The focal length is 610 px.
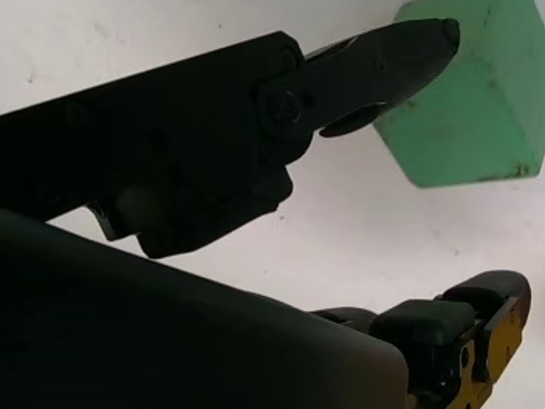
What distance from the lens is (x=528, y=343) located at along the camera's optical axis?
1.184 ft

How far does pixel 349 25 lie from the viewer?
0.238 m

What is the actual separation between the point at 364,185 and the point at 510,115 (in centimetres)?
14.4

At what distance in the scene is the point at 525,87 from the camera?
0.588 ft

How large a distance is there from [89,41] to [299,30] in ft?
0.423

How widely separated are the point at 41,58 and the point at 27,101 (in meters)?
0.055

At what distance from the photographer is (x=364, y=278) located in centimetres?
39.0

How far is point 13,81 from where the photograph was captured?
0.396 meters

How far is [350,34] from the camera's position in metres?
0.241

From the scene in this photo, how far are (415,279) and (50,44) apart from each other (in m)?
0.246

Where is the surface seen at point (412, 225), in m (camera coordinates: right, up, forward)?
(0.075, -0.011, 0.321)

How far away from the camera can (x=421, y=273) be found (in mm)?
354

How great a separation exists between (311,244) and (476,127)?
21.3cm

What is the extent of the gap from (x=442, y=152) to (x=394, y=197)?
0.115m

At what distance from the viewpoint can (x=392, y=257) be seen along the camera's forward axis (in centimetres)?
35.6

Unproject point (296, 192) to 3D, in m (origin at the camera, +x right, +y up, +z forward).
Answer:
(0.014, 0.007, 0.347)

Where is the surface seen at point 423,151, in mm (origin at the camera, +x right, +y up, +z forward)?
(51, 18, 200)

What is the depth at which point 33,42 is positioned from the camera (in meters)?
0.352
